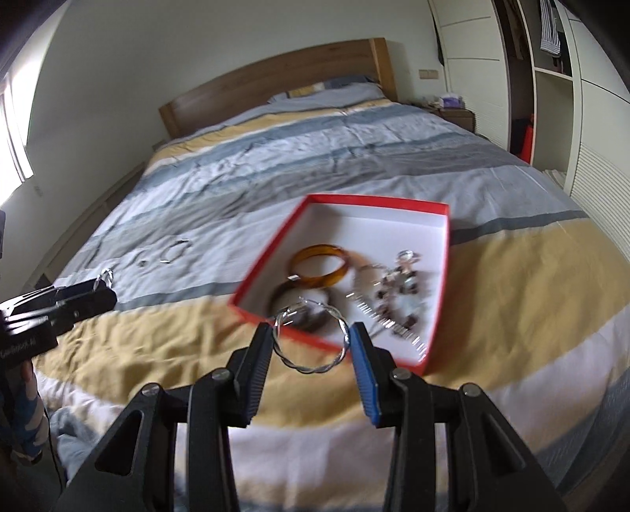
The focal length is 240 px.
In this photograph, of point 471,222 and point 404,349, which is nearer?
point 404,349

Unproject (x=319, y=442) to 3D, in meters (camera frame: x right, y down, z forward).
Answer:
(0.006, 0.129, 0.142)

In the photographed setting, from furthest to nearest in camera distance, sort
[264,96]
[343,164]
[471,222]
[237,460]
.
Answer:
[264,96], [343,164], [471,222], [237,460]

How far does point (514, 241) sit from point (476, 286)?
10.5 cm

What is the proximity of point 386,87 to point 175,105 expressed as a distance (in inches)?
66.19

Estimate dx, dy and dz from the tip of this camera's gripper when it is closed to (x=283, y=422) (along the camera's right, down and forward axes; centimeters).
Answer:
(-2.4, 9.5, 4.2)

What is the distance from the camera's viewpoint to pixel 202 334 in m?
0.265

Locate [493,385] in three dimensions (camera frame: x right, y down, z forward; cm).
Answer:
(15.2, 10.0, 14.1)

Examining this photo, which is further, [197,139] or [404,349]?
[197,139]

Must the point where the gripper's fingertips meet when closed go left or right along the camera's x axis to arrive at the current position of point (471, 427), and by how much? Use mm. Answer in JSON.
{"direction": "right", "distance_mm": 47}

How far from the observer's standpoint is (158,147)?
5.599 ft

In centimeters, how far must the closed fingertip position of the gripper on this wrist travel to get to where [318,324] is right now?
11.7

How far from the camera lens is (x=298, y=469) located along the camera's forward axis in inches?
5.14

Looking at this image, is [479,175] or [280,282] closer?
[280,282]

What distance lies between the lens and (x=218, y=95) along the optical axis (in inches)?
56.31

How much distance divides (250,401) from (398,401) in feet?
0.164

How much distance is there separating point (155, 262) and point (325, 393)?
16.62 inches

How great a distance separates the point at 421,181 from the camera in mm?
385

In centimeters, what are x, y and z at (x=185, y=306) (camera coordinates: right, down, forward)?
(-17.8, 5.8, 30.8)

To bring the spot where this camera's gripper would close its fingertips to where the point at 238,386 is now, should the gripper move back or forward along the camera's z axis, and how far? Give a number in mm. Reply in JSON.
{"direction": "back", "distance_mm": 56}

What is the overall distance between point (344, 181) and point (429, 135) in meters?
0.399

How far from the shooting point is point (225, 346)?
0.252 m

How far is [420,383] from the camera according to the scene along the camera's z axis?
70 millimetres

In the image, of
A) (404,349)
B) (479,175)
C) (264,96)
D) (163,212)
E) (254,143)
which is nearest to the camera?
(404,349)

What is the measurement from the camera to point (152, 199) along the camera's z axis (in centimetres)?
80.6

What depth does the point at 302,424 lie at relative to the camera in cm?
16.9

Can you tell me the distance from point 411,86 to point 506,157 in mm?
1557
